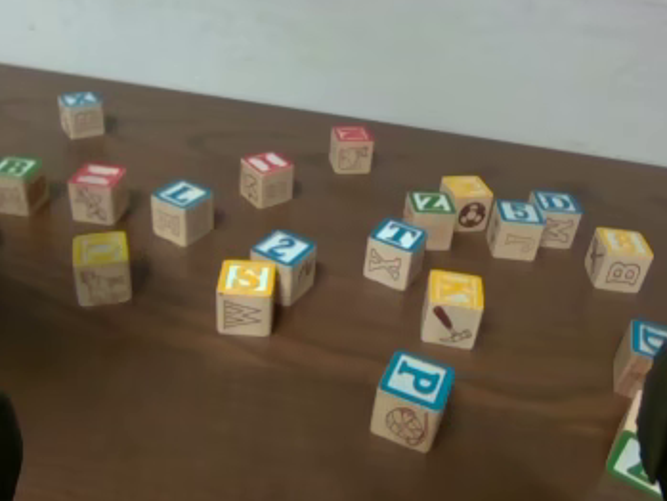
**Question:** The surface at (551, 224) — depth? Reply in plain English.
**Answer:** Somewhere near 17.2 inches.

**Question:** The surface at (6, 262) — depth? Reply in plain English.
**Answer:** Somewhere near 15.2 inches.

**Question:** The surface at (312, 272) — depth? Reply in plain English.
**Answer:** Somewhere near 15.2 inches.

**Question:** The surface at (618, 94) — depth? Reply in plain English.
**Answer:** Somewhere near 22.0 inches.

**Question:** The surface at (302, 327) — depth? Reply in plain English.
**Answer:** Somewhere near 14.3 inches.

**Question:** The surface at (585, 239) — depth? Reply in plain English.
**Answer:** Somewhere near 18.4 inches.

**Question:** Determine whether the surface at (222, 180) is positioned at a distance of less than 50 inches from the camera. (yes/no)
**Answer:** yes

